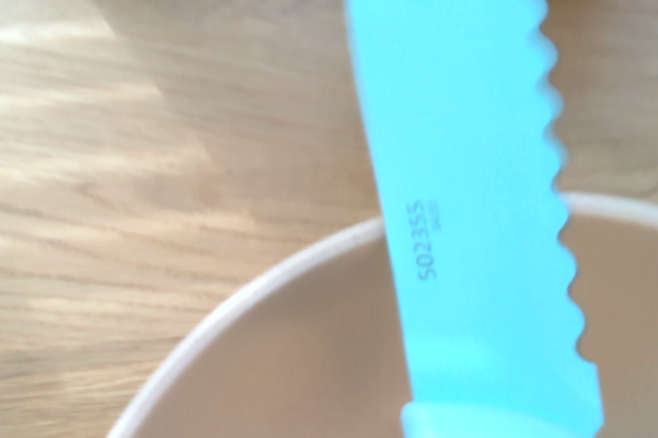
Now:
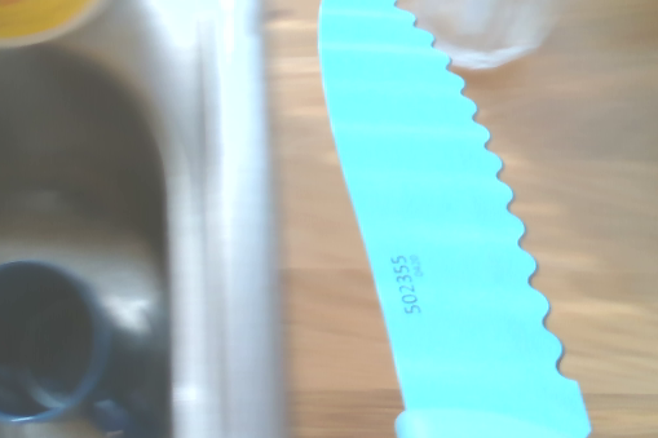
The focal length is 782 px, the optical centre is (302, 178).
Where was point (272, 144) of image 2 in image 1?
out of view
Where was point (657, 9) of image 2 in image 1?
out of view
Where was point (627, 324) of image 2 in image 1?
[160, 235]
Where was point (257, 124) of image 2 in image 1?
out of view
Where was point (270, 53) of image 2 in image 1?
out of view
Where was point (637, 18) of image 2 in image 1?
out of view
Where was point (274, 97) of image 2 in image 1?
out of view
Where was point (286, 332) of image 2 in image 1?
out of view
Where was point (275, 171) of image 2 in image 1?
out of view
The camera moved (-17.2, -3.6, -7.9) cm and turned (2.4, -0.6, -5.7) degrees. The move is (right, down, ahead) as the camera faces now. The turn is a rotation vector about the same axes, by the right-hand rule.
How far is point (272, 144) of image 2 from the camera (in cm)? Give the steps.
Same point in image 1: out of view, so can't triangulate
Estimated depth ≈ 34.0 cm
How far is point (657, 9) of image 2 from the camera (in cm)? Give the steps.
Same point in image 1: out of view, so can't triangulate
Estimated depth ≈ 35.7 cm
